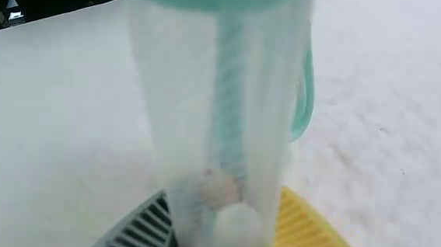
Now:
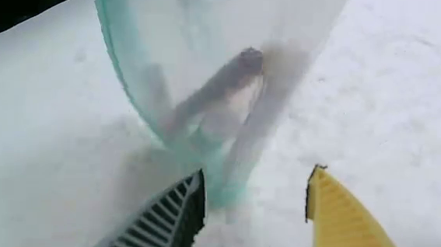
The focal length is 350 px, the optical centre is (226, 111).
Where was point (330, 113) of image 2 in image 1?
[392, 170]
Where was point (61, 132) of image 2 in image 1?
[105, 127]
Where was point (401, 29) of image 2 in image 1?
out of view
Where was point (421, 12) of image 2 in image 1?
out of view
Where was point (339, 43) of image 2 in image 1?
[410, 97]
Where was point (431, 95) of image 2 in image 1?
out of view
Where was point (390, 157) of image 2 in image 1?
out of view
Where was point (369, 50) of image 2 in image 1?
out of view
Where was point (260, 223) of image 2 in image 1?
out of view
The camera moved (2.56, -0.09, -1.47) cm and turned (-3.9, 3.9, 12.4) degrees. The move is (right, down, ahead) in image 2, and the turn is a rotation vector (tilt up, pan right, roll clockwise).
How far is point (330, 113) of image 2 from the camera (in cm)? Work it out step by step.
Match in image 1: (392, 170)
Lens distortion: small
Corrected for the turn = (392, 170) rotated by (3.9, -3.9, -12.4) degrees = (369, 111)
Parallax in x = 369 - 330 = 39 px
Pixels from centre = 369 - 226 = 143 px
Depth = (focal length * move right - pixels from centre * move ahead) / parallax = (350 * 2.56 - 143 * (-1.47)) / 39 = (896 - (-210.21)) / 39 = 1106.21 / 39 = 28.4 cm
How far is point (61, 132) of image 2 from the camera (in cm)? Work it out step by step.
Match in image 1: (105, 127)
Lens distortion: small
Corrected for the turn = (105, 127) rotated by (3.9, -3.9, -12.4) degrees = (82, 132)
Parallax in x = 82 - 61 = 21 px
Pixels from centre = 82 - 226 = -144 px
Depth = (focal length * move right - pixels from centre * move ahead) / parallax = (350 * 2.56 - (-144) * (-1.47)) / 21 = (896 - 211.68) / 21 = 684.32 / 21 = 32.6 cm
